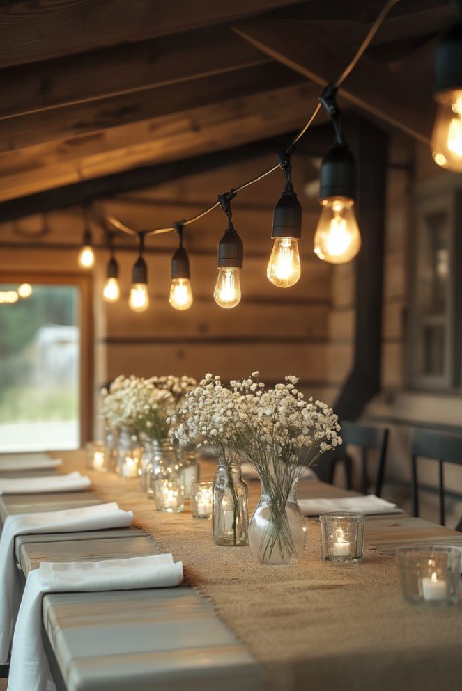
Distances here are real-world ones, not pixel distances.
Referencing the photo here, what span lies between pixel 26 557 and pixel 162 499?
638 millimetres

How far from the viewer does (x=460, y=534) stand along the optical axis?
7.71 feet

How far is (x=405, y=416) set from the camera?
5.10 metres

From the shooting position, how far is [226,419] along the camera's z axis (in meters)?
2.06

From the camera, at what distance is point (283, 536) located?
2.00 metres

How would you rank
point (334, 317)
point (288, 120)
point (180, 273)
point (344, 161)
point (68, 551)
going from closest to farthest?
point (344, 161) → point (68, 551) → point (180, 273) → point (288, 120) → point (334, 317)

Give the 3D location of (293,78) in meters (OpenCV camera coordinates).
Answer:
(0.31, -1.33, 4.13)

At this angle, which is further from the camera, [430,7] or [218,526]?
[430,7]

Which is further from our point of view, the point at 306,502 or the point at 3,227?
the point at 3,227

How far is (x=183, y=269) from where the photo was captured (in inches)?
125

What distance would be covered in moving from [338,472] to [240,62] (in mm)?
2917

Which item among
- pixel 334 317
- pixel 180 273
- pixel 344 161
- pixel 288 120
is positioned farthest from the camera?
pixel 334 317

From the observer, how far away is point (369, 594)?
1759mm

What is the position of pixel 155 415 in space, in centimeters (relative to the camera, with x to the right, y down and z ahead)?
(-28, 26, 308)

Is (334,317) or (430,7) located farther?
(334,317)

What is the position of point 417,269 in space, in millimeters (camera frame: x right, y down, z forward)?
(1182, -481, 5246)

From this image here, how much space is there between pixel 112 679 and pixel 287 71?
3407 millimetres

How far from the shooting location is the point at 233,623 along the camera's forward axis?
5.12 feet

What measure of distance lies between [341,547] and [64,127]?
2338 mm

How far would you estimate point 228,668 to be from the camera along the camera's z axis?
135 cm

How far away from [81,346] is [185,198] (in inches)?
46.4

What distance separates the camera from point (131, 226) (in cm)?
525

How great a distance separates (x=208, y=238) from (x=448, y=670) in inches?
165
